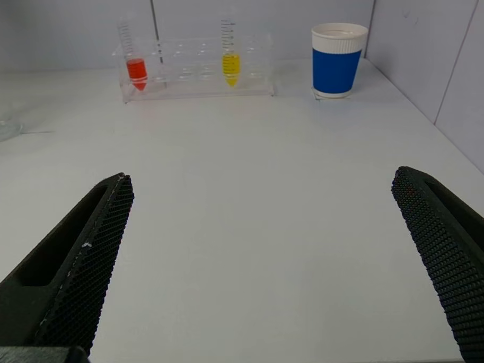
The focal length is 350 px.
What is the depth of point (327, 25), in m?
0.51
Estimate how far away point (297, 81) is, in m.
0.58
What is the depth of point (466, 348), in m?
0.08
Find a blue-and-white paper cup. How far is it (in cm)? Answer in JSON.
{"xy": [338, 37], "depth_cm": 45.7}
